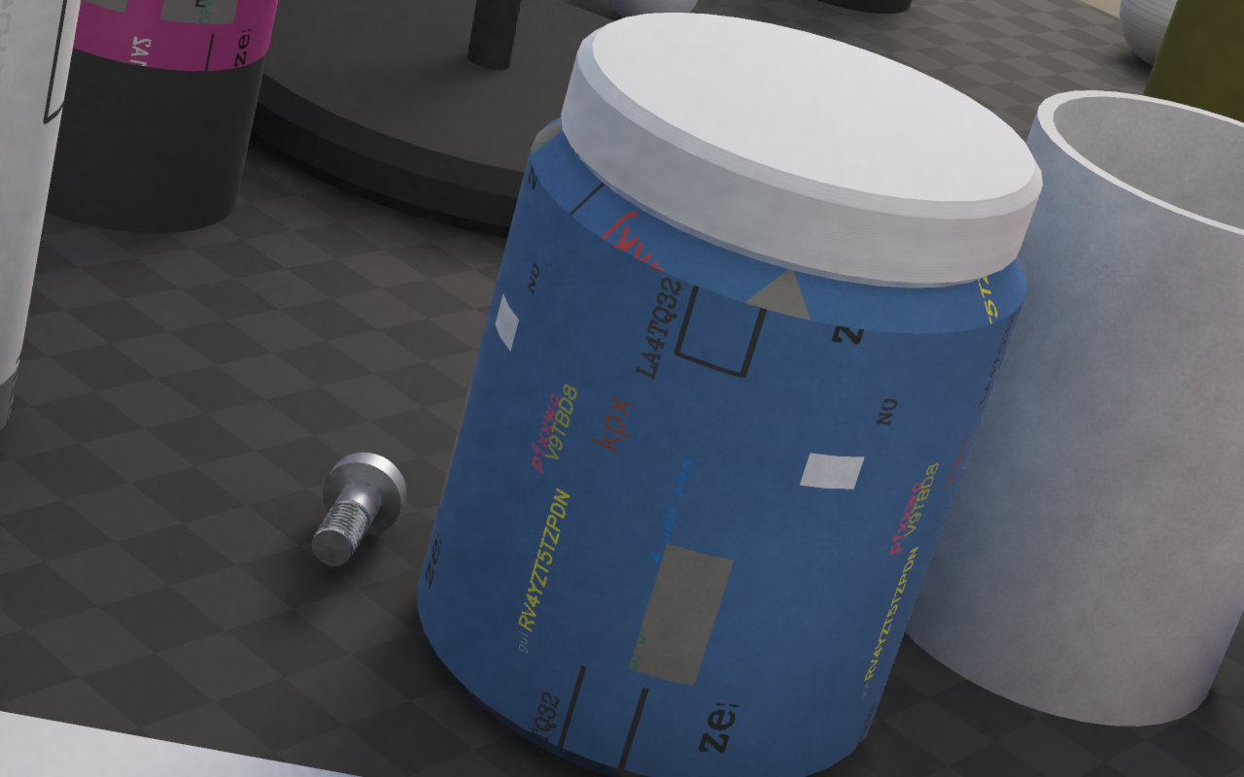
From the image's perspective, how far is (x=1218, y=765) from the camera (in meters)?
0.477

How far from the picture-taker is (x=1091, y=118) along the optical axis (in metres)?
0.491

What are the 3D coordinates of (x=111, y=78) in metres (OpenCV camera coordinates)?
(-0.112, -0.068, 0.548)

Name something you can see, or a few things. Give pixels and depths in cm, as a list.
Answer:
- jar [723, 397]: 38.4 cm

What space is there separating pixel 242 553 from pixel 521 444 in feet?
0.248

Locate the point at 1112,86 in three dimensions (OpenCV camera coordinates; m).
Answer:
(0.172, -0.106, 0.877)

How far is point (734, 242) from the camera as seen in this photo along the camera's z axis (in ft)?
1.240

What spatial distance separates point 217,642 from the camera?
428 millimetres

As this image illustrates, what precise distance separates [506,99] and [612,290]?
0.275 m

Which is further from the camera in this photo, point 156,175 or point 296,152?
point 296,152

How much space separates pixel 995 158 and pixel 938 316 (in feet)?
0.110

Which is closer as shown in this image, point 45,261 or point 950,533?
point 950,533

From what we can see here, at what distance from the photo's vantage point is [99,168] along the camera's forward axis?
1.827 feet

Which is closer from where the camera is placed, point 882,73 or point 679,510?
point 679,510

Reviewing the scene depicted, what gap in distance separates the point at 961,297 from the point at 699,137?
0.050m

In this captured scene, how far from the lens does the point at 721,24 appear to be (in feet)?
1.419

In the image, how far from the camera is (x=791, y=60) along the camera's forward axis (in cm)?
42.4

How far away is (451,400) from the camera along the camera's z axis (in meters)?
0.531
